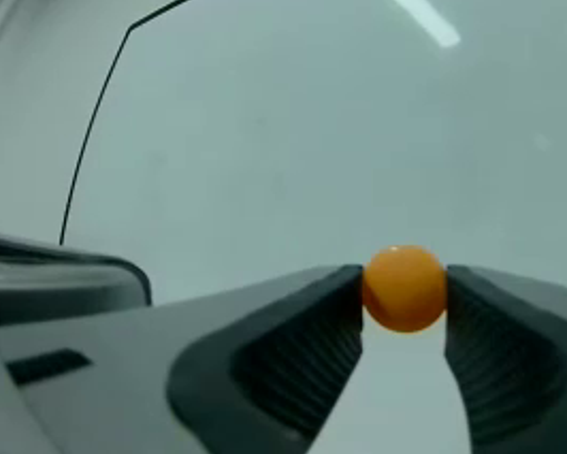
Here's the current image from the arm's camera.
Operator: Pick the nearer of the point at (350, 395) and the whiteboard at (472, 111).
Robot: whiteboard at (472, 111)
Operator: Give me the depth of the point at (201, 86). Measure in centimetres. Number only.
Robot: 46.6
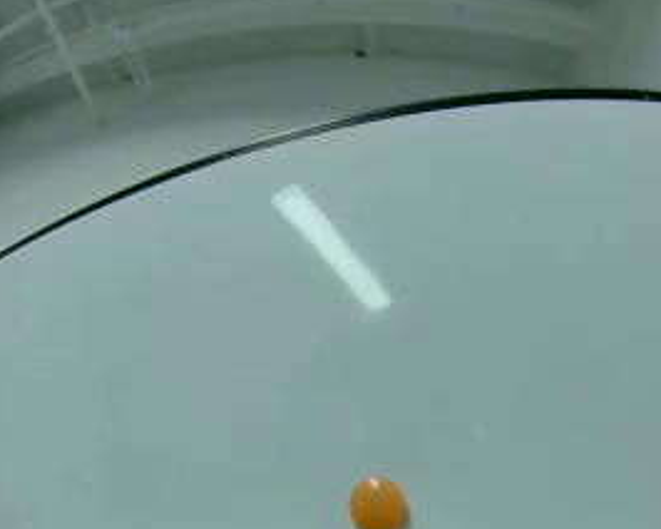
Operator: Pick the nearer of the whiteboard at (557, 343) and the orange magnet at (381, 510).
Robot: orange magnet
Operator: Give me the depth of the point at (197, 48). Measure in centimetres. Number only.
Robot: 207.5
